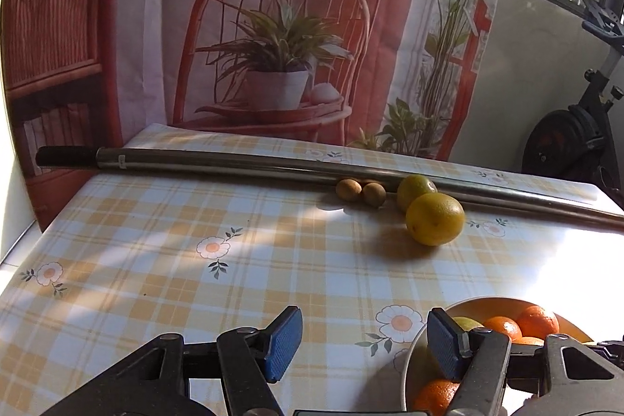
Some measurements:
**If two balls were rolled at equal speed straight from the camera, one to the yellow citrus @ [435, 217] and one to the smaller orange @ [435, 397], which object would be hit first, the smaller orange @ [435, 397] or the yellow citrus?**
the smaller orange

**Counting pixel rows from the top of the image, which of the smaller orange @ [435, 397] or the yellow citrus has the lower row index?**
the yellow citrus

